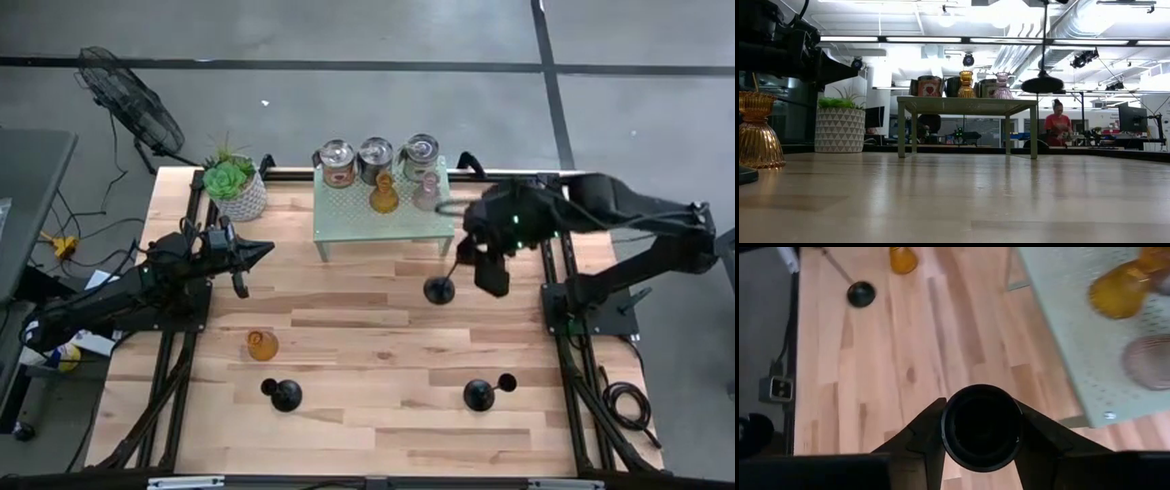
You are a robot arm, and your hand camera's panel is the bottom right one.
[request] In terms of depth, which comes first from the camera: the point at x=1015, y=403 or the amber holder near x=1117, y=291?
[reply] It looks like the point at x=1015, y=403 is nearer.
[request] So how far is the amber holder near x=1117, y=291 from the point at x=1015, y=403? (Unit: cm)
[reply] They're about 27.3 cm apart.
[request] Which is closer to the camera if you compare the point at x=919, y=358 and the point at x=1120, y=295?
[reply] Pretty sure it's the point at x=1120, y=295.
